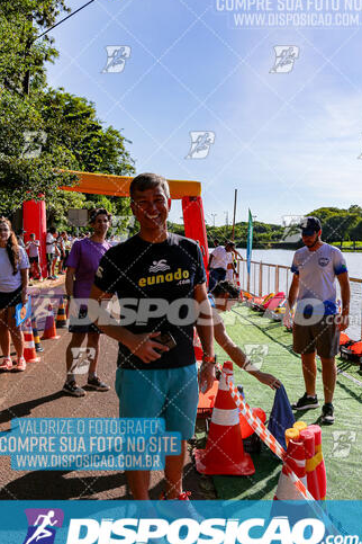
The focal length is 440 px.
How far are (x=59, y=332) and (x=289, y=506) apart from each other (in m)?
7.61

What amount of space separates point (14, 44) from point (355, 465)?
38.6 feet

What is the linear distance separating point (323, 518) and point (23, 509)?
1.95 metres

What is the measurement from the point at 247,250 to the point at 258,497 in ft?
48.8

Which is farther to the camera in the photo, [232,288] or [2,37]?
[2,37]

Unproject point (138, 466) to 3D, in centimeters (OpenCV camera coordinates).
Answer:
(-22, 104, 240)

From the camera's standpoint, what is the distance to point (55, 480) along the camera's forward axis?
3391mm

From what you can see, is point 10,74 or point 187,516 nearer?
point 187,516

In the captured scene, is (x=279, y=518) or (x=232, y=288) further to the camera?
(x=232, y=288)

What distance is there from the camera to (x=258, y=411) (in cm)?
411

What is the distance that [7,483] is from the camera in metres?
3.33

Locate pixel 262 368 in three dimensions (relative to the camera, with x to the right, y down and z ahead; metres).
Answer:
(1.22, 1.44, 6.56)

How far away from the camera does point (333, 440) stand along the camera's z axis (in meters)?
4.10

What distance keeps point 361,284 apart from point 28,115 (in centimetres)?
925

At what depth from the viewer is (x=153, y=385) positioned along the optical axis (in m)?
2.35

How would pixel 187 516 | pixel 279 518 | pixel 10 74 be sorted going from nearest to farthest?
pixel 279 518
pixel 187 516
pixel 10 74

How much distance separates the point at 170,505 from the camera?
268 centimetres

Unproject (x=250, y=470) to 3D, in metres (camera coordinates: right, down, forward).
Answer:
(0.55, 1.55, 3.49)

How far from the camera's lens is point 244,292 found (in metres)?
15.7

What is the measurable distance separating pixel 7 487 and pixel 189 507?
1.43 m

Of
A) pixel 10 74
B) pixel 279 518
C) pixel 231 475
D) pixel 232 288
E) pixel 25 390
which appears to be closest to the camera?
pixel 279 518

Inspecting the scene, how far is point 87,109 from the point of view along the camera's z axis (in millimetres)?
37532

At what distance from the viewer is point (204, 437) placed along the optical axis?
164 inches
